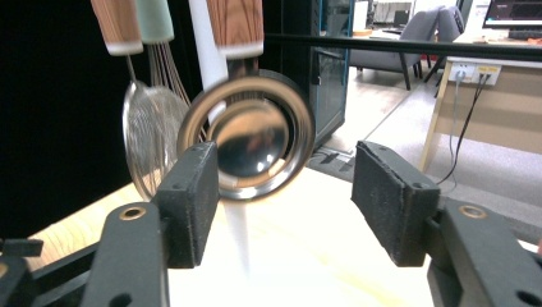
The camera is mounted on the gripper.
Question: Guess how far the hanging ladle at 247,137 is from the lens. Answer in centimeters. A rough figure will do.
Answer: 16 cm

Question: camera to the surface at 99,237 distance pls
Answer in centimeters. A rough figure will do.
Answer: 43 cm

Question: Guess how far the surface at 18,132 is from the lens. Answer in centimeters. A rough figure will do.
Answer: 92 cm

Question: Estimate the camera's range to the surface at 402,188. Answer in centimeters. A rough figure will do.
Answer: 8 cm

Question: how much further is the surface at 356,95 than the surface at 325,224 from the cam
Answer in centimeters. A rough figure will do.
Answer: 244 cm

